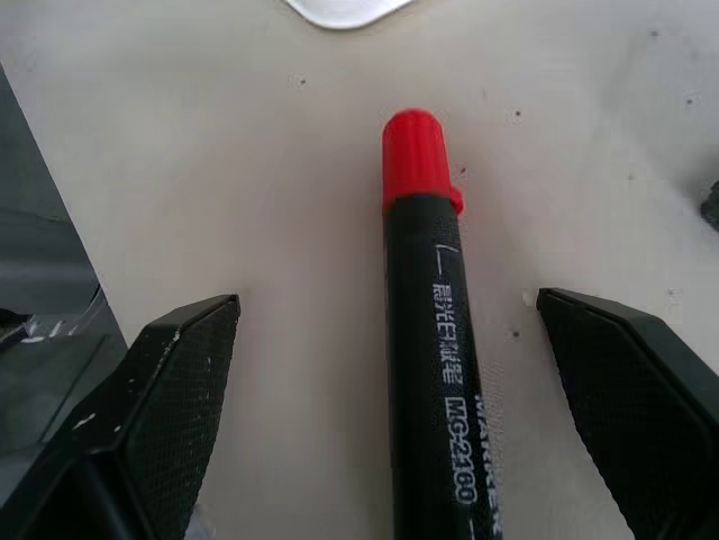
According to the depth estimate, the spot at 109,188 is fourteen centimetres from the camera.
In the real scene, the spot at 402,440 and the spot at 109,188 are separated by twelve centimetres, point to point.
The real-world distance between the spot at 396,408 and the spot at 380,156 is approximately seven centimetres.
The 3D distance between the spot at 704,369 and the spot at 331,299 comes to seven centimetres.
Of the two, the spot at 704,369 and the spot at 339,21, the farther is the spot at 339,21.
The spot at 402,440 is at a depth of eight centimetres.
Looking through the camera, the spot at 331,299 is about eleven centimetres away.
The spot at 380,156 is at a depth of thirteen centimetres.
